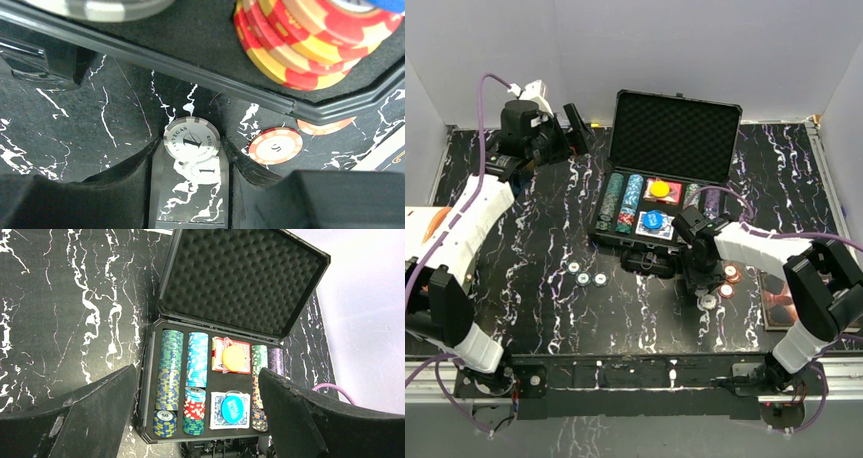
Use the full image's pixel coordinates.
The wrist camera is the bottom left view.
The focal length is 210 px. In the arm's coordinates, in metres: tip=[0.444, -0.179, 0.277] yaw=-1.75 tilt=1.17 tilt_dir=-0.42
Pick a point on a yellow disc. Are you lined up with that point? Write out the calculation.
Yellow disc: at (234, 357)
Where the gripper would land if lowered straight down: (125, 383)
Offset right in the picture ≈ 0.181 m
Offset up in the picture ≈ 0.050 m
Picture right, in the arm's axes = (cos(yaw), sin(yaw)) = (cos(-1.75), sin(-1.75)) = (-0.178, -0.984)
Picture up, in the arm's axes = (-sin(yaw), cos(yaw)) = (0.984, -0.178)
Move = offset right × picture right + offset up × picture up = 0.181 × (-0.178, -0.984) + 0.050 × (0.984, -0.178) = (0.017, -0.187) m
Goal = tip + move = (0.444, -0.179) + (0.017, -0.187) = (0.461, -0.366) m
Distance to move = √(0.017² + (-0.187)²) = 0.188 m
Lined up (within 0.02 m)? 0.188 ≥ 0.02, so no
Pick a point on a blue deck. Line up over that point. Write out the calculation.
Blue deck: at (216, 417)
Where the gripper would land if lowered straight down: (125, 383)
Offset right in the picture ≈ 0.153 m
Offset up in the picture ≈ -0.059 m
Picture right, in the arm's axes = (cos(yaw), sin(yaw)) = (cos(-1.75), sin(-1.75)) = (-0.178, -0.984)
Picture up, in the arm's axes = (-sin(yaw), cos(yaw)) = (0.984, -0.178)
Move = offset right × picture right + offset up × picture up = 0.153 × (-0.178, -0.984) + (-0.059) × (0.984, -0.178) = (-0.085, -0.140) m
Goal = tip + move = (0.444, -0.179) + (-0.085, -0.140) = (0.359, -0.319) m
Distance to move = √((-0.085)² + (-0.140)²) = 0.164 m
Lined up before moving (within 0.02 m)? 0.164 ≥ 0.02, so no
